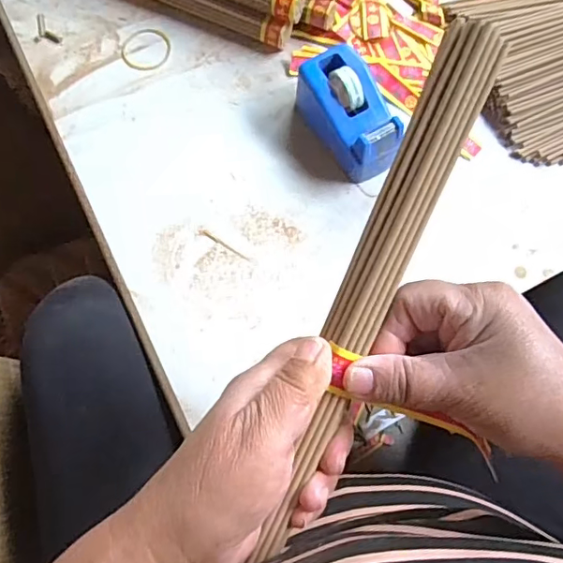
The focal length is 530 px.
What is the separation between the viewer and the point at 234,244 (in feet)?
1.431

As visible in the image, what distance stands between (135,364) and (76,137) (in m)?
0.205

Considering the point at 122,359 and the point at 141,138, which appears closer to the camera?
the point at 122,359

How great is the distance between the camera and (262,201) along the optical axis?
446 mm

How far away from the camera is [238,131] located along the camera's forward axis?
468mm

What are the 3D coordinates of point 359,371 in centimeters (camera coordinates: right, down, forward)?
(3.4, 3.9, 23.1)

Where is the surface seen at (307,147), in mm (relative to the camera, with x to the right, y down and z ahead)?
(23, -117, 460)

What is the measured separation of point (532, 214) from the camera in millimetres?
441

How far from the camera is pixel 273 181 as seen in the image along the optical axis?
1.483 feet

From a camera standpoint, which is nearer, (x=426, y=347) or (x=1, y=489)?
(x=426, y=347)

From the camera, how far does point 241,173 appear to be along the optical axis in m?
0.456

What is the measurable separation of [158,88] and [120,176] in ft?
0.313

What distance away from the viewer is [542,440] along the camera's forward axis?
0.700ft

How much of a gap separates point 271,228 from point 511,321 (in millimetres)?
254

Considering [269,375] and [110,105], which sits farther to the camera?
[110,105]

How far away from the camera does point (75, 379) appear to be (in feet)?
1.290

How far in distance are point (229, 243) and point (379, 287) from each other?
0.223 meters

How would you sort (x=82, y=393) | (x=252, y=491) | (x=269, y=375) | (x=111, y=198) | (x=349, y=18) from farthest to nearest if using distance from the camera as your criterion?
(x=349, y=18), (x=111, y=198), (x=82, y=393), (x=269, y=375), (x=252, y=491)

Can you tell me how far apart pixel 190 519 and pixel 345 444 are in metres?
0.080

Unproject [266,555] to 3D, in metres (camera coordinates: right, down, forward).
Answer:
(-0.007, 0.127, 0.250)

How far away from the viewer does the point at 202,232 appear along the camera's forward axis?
43.9 cm

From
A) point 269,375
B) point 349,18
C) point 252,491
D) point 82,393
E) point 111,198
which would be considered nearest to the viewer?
point 252,491

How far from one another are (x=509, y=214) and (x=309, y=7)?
25.6 centimetres
